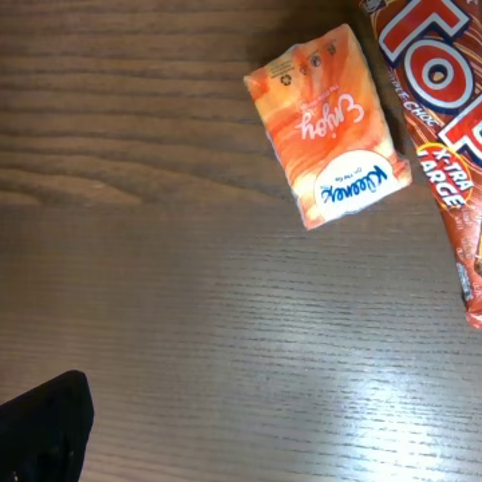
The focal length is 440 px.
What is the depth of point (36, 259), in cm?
24.8
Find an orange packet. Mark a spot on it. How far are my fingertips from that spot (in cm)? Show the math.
Where the fingertips would meet: at (293, 395), depth: about 9.5 cm
Orange packet: at (311, 89), depth: about 18.3 cm
Forward = object depth - fingertip depth = 18.3 - 9.5 = 8.8 cm
Right of the fingertips: about 0.7 cm
Down from the fingertips: about -9.8 cm
Total distance = sqrt(forward^2 + right^2 + down^2) = sqrt(8.8^2 + 0.7^2 + (-9.8)^2) = 13.2 cm
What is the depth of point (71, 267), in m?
0.246
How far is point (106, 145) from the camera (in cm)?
22.9
